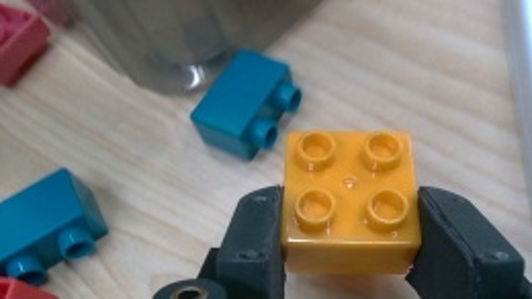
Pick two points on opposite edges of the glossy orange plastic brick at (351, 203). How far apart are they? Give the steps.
Physical size ≈ 3.1 cm
Opposite edges: (351, 134), (351, 273)
Size in the image = 273 - 134 = 139 px
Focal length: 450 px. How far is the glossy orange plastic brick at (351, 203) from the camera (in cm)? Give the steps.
Depth = focal length × physical size / size in the image = 450 × 3.1 / 139 = 10.0 cm
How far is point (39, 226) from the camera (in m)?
0.127
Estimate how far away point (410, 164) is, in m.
0.098
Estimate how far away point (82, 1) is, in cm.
11.7
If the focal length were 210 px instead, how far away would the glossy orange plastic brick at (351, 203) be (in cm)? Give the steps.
Depth = focal length × physical size / size in the image = 210 × 3.1 / 139 = 4.7 cm
